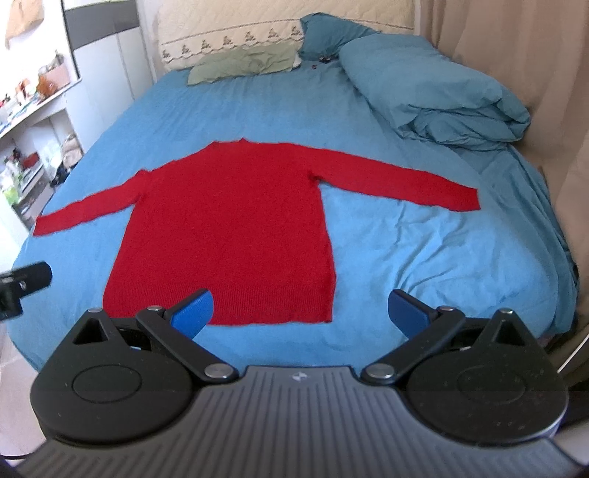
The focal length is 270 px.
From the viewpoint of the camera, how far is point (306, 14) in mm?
1362

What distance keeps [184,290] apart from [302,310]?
0.21 meters

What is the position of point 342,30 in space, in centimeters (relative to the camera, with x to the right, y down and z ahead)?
(26.3, -124.1, 133.9)

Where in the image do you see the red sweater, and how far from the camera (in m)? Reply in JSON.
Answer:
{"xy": [228, 228], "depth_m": 0.548}

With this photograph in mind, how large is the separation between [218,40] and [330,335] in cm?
185.7

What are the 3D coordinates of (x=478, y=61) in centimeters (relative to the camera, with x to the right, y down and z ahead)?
(66.4, -63.6, 70.5)

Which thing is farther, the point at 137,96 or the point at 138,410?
the point at 137,96

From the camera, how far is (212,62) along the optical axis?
1.37 metres

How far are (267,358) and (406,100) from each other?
2.423ft

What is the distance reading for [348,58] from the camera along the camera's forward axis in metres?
1.14

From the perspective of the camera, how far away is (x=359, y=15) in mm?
1356

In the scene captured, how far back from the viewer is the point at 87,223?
1.912ft

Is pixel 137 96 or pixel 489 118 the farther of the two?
pixel 137 96

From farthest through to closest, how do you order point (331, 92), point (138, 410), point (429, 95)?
point (331, 92) → point (429, 95) → point (138, 410)

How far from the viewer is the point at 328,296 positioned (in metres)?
0.43

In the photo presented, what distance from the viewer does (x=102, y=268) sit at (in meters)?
0.48

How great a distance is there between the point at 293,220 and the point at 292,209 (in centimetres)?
3.5

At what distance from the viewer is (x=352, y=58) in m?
1.09
